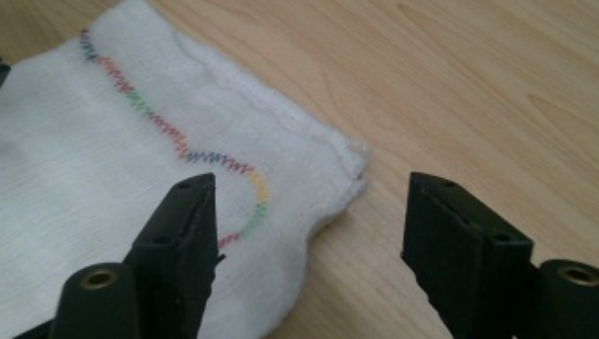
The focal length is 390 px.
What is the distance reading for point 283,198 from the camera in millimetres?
134

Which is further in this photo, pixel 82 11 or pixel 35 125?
pixel 82 11

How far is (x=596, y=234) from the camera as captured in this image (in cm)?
15.5

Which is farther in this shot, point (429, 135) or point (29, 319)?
point (429, 135)

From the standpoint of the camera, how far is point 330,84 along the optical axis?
0.575ft

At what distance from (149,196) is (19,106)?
0.226 ft

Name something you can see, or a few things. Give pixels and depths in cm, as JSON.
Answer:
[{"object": "towel", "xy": [31, 182], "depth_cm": 13.9}]

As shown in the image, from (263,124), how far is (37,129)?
0.287ft

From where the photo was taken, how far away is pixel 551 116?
17.9 centimetres

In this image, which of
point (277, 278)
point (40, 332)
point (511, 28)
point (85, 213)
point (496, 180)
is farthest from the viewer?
point (511, 28)

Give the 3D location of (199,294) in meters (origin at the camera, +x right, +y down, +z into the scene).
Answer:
(-0.020, 0.025, 0.076)

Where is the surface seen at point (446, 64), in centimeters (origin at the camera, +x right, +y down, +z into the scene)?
(6.8, -4.9, 18.8)

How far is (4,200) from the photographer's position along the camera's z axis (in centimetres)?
13.4

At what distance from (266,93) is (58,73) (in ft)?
0.281

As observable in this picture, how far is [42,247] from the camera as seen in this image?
0.423 ft

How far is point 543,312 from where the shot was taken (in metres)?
0.062

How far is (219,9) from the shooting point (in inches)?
7.48

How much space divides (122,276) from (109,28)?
141 mm
